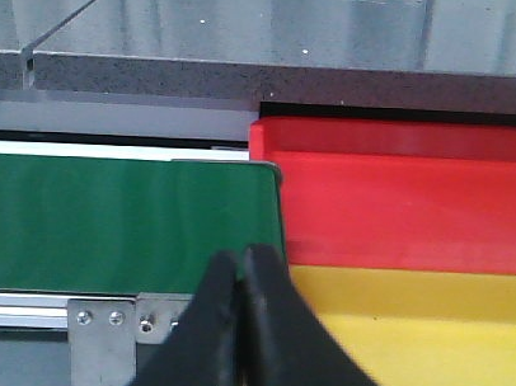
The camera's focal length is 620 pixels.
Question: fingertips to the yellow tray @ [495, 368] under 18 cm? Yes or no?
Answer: No

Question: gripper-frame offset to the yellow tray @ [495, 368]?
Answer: 14.3 cm to the right / 18.6 cm down / 19.2 cm forward

